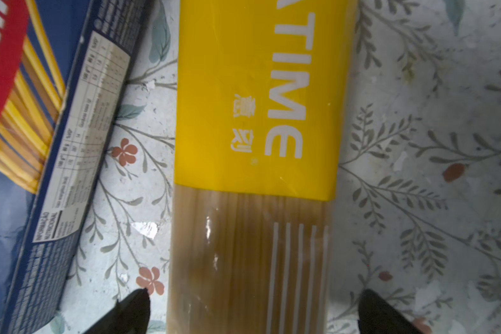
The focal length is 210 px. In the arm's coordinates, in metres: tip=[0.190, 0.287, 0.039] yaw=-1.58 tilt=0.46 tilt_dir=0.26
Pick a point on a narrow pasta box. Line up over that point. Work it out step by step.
Narrow pasta box: at (47, 47)
Spot straight below the gripper: (251, 302)
Offset right in the image ≈ -0.082 m
Offset up in the image ≈ 0.102 m
Image right, in the arm's axes = (cos(yaw), sin(yaw)) = (cos(-1.58), sin(-1.58)) = (-0.009, -1.000)
Image up, in the arm's axes = (-sin(yaw), cos(yaw)) = (1.000, -0.009)
Move = offset right · image right + offset up · image up = -0.082 · (-0.009, -1.000) + 0.102 · (1.000, -0.009) = (0.103, 0.081) m
New position = tip + move = (0.190, 0.287) + (0.103, 0.081) = (0.293, 0.368) m
Distance to move = √(0.103² + 0.081²) = 0.131 m
Lined up to begin with (within 0.02 m)? 0.131 ≥ 0.02, so no
